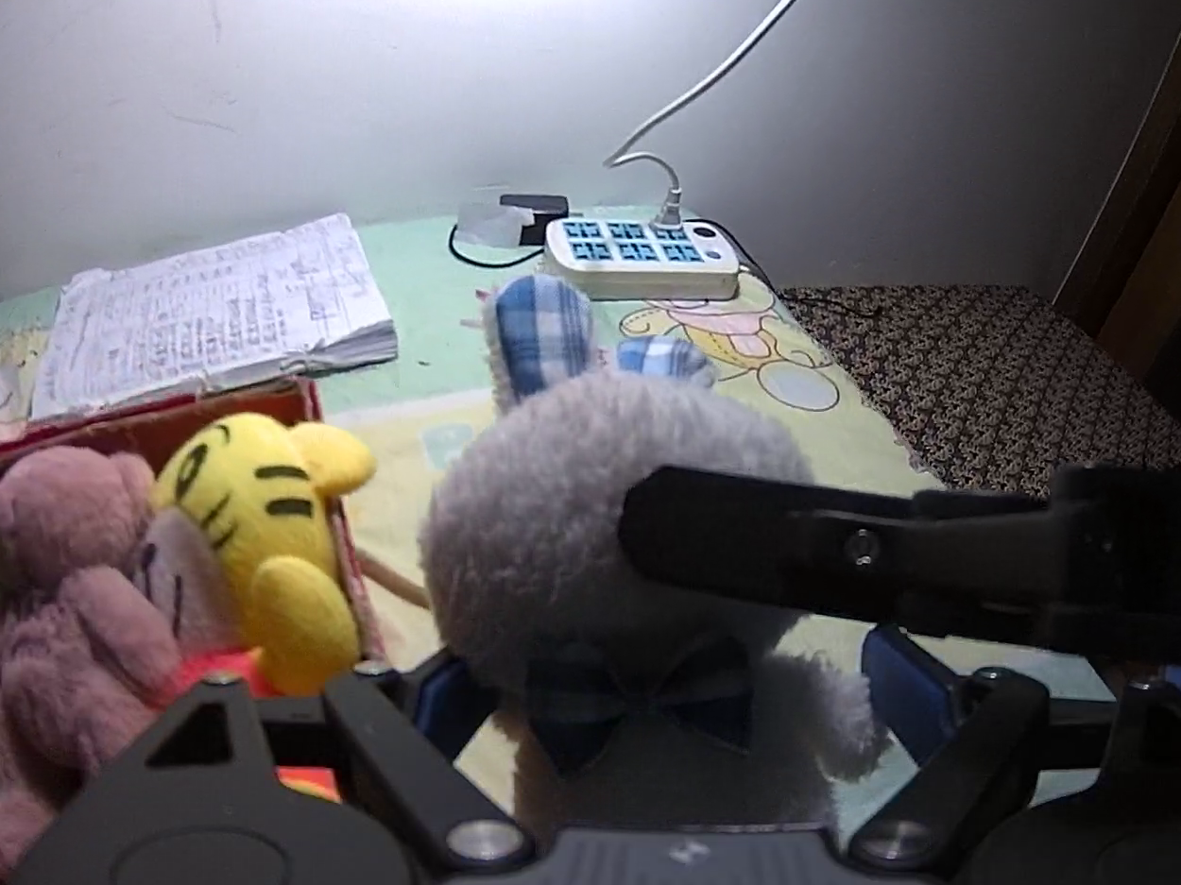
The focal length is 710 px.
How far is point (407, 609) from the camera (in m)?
0.331
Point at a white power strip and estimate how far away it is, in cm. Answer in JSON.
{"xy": [612, 260], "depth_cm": 56.6}
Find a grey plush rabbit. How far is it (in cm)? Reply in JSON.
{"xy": [654, 707], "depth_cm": 11.7}
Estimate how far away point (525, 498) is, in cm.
11.3
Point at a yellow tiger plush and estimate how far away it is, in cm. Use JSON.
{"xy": [255, 481], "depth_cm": 18.6}
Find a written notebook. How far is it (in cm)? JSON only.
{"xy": [265, 306], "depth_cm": 44.5}
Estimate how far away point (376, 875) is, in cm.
5.1
